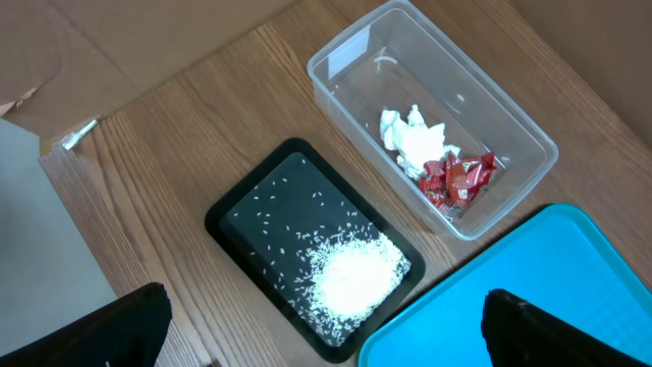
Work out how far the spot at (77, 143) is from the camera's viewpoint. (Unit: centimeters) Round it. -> The distance between the lens and the spot at (77, 143) is 51 cm.
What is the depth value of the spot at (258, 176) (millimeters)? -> The depth of the spot at (258, 176) is 502 mm.
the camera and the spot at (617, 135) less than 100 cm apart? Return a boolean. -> true
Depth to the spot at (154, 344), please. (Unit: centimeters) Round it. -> Seen from the camera, the spot at (154, 344) lies at a depth of 9 cm.
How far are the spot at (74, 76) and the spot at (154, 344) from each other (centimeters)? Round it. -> The real-world distance between the spot at (74, 76) and the spot at (154, 344) is approximately 47 cm.
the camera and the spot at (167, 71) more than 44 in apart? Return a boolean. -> false
